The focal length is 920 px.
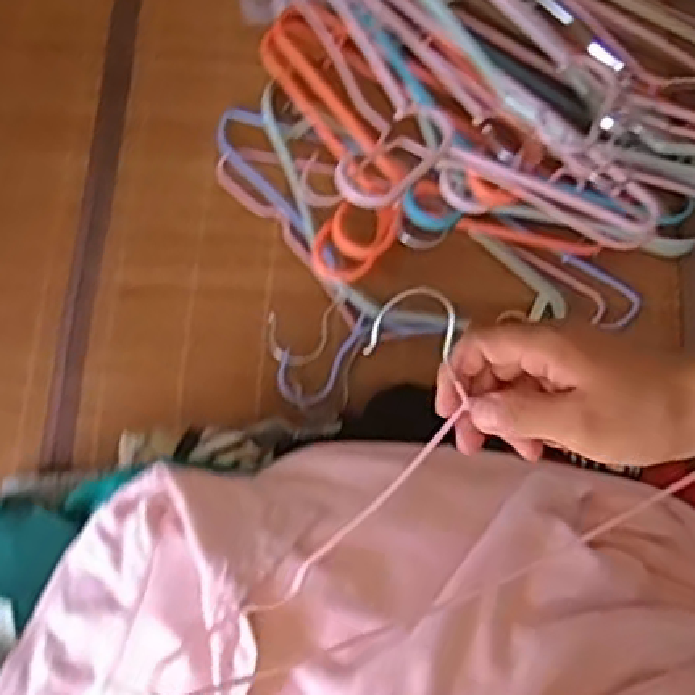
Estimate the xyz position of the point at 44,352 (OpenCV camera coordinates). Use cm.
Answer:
(-27.3, -0.1, 88.0)

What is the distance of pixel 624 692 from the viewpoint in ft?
2.254

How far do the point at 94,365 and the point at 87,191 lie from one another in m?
0.169

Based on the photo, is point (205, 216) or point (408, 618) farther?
point (205, 216)

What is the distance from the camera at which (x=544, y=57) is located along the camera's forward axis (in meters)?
0.865

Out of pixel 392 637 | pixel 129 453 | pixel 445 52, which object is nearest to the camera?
pixel 392 637

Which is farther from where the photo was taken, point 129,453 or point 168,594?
point 129,453

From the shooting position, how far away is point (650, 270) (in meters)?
0.854

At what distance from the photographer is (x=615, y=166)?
807mm

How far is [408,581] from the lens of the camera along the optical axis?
0.665 meters

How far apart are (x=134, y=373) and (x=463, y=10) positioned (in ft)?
1.550

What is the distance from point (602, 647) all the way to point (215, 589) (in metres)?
0.273

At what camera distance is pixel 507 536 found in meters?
0.678

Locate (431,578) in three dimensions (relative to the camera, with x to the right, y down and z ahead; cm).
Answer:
(6.0, 15.4, 66.8)

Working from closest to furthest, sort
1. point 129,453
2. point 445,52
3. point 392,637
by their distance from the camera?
point 392,637, point 129,453, point 445,52

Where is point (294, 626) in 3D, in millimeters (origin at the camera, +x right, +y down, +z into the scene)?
(-31, 173, 637)

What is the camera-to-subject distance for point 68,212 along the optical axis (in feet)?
2.954

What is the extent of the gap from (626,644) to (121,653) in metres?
0.347

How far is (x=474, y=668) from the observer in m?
0.647

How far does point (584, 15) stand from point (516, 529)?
0.484m

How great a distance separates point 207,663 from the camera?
0.637 m

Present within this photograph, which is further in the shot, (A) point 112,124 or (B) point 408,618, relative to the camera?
(A) point 112,124

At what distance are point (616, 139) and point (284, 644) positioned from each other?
48.3 cm
